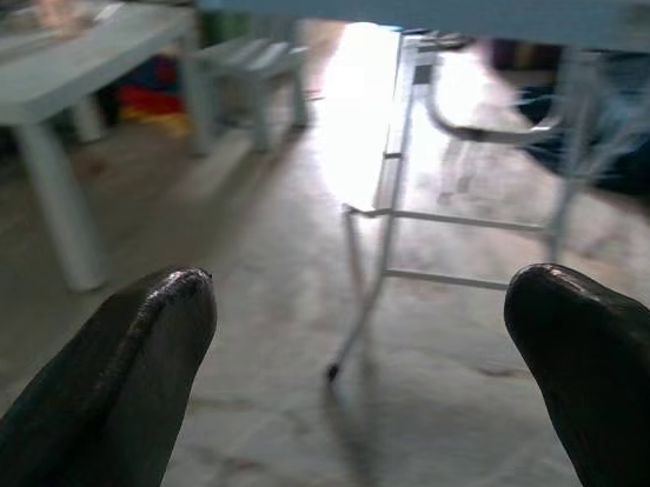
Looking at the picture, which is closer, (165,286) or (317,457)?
(165,286)

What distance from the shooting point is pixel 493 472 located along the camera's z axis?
0.834 m

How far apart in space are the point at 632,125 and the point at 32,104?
104.4 cm

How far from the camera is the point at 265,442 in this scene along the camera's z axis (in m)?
0.861

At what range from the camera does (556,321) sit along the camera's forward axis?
0.086 meters

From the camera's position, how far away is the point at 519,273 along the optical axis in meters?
0.108

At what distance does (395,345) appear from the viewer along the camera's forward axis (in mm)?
1029

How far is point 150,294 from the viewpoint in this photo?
75 millimetres

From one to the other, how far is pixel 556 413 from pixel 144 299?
0.074m

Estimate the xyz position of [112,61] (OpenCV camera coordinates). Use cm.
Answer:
(-48.0, -41.1, 109.5)

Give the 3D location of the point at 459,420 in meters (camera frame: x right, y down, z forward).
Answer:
(0.255, 0.335, 0.896)

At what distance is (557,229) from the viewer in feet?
3.054

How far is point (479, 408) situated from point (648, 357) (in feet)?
3.074

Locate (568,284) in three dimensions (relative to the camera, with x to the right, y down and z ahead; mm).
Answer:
(45, 8, 89)

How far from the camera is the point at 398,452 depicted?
2.800 feet

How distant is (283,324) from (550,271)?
99.5 centimetres

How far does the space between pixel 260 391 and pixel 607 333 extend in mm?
919

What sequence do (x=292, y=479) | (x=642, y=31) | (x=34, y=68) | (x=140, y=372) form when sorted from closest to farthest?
(x=140, y=372) → (x=642, y=31) → (x=292, y=479) → (x=34, y=68)

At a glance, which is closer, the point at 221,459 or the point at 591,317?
the point at 591,317

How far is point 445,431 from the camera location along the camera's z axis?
34.73 inches

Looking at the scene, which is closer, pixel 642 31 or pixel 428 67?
pixel 642 31

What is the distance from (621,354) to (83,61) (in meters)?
1.225

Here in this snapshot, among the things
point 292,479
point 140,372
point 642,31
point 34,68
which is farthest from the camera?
point 34,68
